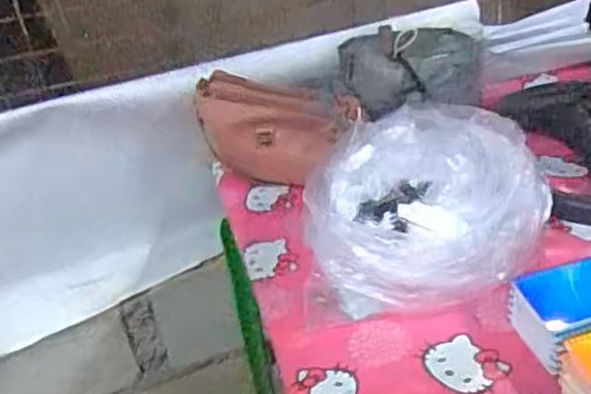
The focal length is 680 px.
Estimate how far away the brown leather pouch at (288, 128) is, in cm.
96.7
